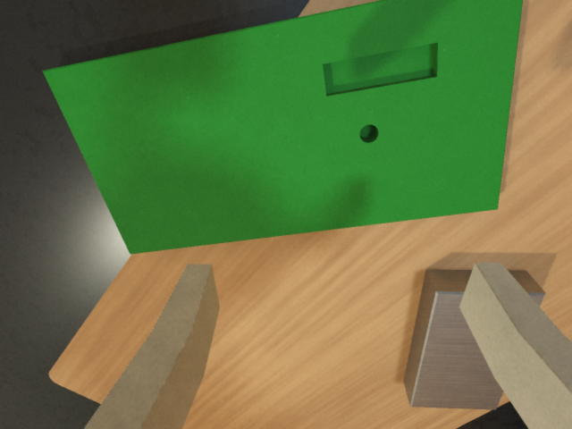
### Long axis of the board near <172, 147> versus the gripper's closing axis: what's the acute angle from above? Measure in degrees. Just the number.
9

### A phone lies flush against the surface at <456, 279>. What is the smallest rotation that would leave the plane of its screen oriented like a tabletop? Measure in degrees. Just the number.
90

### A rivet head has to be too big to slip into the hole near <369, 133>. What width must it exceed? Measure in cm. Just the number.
0.7

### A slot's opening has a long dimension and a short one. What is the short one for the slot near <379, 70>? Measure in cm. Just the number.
1.1

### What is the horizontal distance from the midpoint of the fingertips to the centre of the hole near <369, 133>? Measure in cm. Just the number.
2.4

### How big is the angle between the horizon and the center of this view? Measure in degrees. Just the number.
61

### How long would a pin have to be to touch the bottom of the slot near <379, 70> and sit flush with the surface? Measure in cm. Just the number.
0.4

